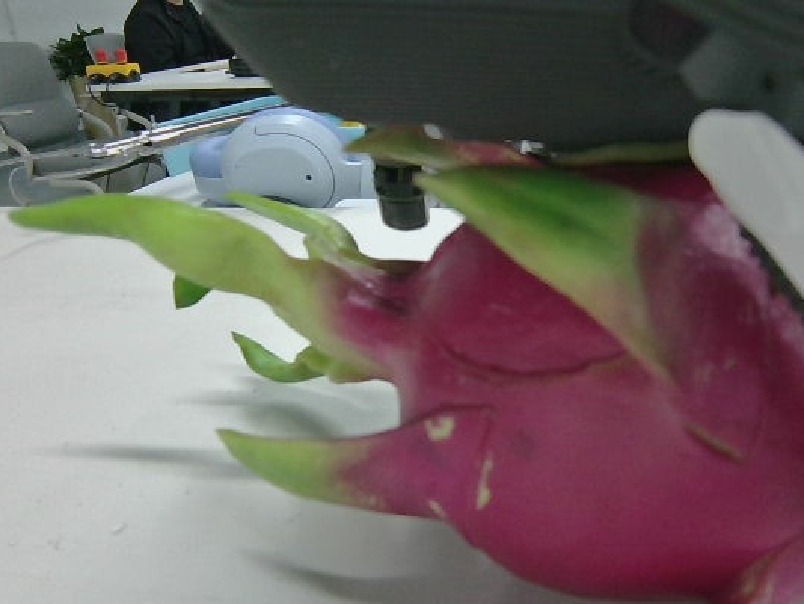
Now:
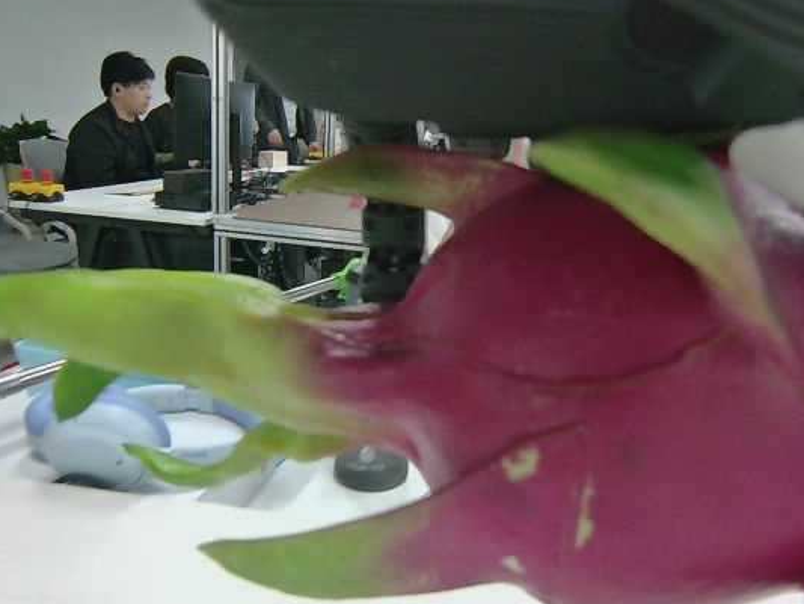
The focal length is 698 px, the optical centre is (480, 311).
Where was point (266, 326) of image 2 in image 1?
moved
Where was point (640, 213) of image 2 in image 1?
moved
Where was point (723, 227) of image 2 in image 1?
moved
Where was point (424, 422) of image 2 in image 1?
moved
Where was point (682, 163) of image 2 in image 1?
moved
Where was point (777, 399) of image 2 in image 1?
moved
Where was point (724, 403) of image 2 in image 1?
moved
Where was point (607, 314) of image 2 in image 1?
moved
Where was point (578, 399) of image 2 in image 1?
moved
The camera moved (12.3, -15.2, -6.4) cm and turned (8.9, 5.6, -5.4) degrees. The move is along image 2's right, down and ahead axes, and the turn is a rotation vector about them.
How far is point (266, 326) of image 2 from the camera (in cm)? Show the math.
In image 1: it moved, so can't triangulate
Depth by eye ≈ 11.6 cm
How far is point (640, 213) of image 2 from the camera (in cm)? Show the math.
In image 1: it moved, so can't triangulate
Depth by eye ≈ 9.0 cm
